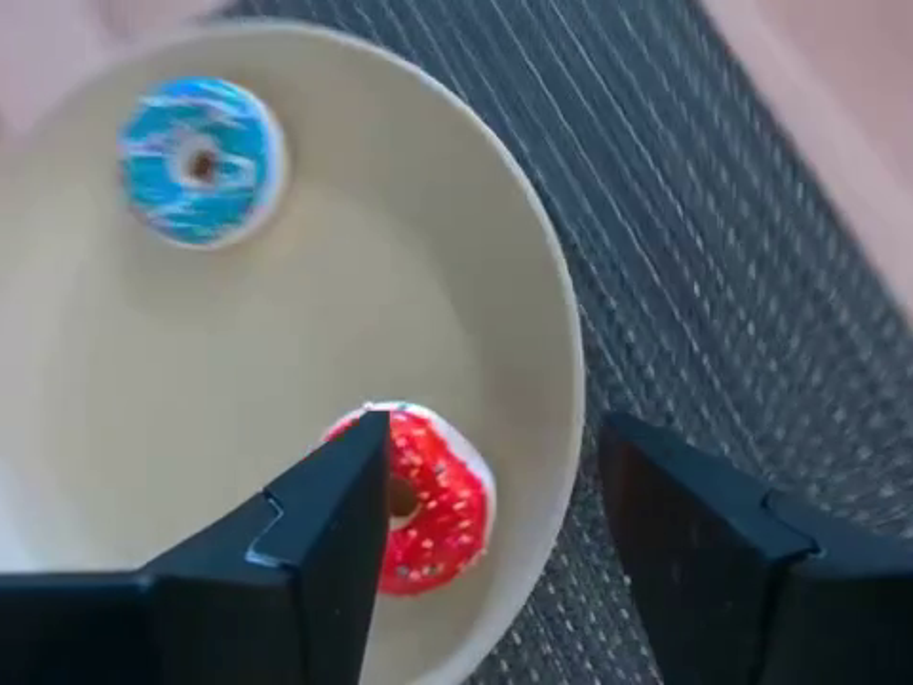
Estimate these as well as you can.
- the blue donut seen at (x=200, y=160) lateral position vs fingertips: left 8.1 cm
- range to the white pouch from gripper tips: not visible
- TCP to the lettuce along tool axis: not in the image
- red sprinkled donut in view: yes
